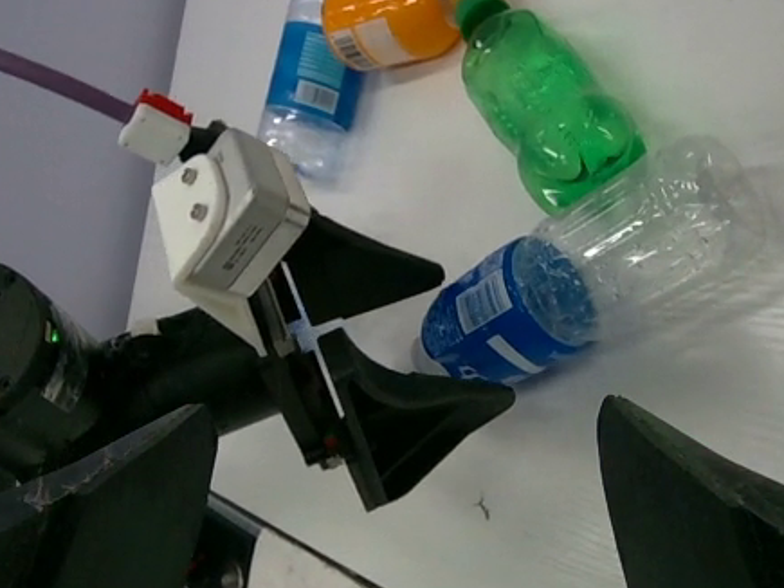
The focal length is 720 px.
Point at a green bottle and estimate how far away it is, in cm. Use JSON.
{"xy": [568, 132], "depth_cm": 33.5}
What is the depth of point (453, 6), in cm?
43.3
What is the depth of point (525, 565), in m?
0.38
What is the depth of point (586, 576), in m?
0.35
